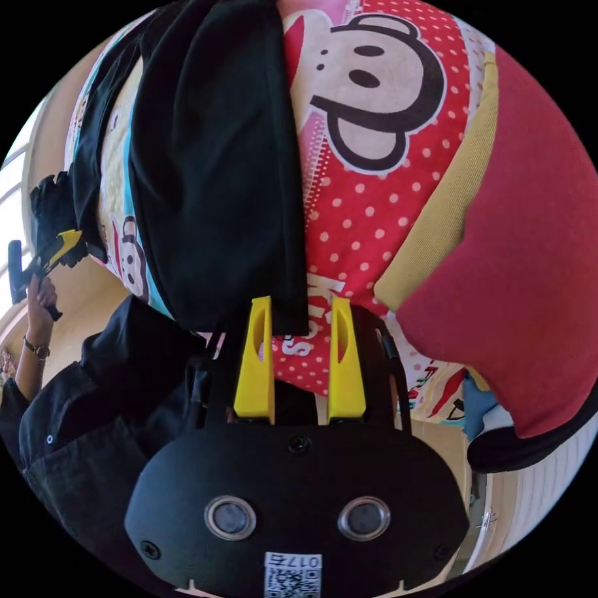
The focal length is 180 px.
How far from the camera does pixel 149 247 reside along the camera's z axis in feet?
0.51

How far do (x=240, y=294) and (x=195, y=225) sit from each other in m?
0.07

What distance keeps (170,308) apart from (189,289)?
5.2 centimetres

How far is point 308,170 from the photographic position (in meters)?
0.10

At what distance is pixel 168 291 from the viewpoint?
0.580 ft

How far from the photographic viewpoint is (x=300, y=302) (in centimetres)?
13.9

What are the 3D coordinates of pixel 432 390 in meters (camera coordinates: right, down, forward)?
(0.143, 0.095, 0.149)

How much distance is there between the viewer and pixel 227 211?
4.78 inches

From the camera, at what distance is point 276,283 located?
13.7cm

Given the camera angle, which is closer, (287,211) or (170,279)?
(287,211)

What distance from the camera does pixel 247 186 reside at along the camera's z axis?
110 mm

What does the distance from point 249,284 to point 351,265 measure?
0.08 meters

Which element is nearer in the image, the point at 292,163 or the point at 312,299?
the point at 292,163

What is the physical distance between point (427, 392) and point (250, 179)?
250 millimetres

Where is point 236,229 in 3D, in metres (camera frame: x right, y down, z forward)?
(-0.046, -0.052, 0.126)

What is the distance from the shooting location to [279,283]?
0.448ft

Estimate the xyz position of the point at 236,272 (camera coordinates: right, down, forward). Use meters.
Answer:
(-0.050, -0.021, 0.142)

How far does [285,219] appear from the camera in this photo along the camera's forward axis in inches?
4.43

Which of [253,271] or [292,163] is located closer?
[292,163]

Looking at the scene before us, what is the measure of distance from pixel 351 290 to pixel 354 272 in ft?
0.04
